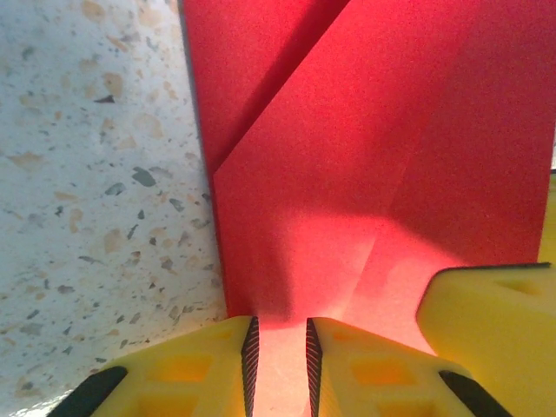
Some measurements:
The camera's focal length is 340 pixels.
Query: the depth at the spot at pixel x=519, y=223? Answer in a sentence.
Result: The spot at pixel x=519, y=223 appears at a camera distance of 9.8 centimeters.
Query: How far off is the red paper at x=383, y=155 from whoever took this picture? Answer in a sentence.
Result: The camera's distance to the red paper at x=383, y=155 comes out to 9.0 centimeters.
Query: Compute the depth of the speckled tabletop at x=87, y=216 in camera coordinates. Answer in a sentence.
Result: The speckled tabletop at x=87, y=216 lies at roughly 6.6 centimeters from the camera.
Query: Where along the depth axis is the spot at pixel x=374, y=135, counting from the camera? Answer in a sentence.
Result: The range from the camera to the spot at pixel x=374, y=135 is 8.6 centimeters.
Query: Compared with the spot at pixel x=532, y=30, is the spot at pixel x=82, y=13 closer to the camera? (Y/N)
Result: Y.
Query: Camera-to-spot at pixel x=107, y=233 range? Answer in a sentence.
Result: The distance between the lens and the spot at pixel x=107, y=233 is 6.9 centimeters.
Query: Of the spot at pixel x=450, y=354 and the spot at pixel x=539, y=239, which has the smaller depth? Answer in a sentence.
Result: Comparing the spot at pixel x=450, y=354 with the spot at pixel x=539, y=239, the nearer to the camera is the spot at pixel x=450, y=354.
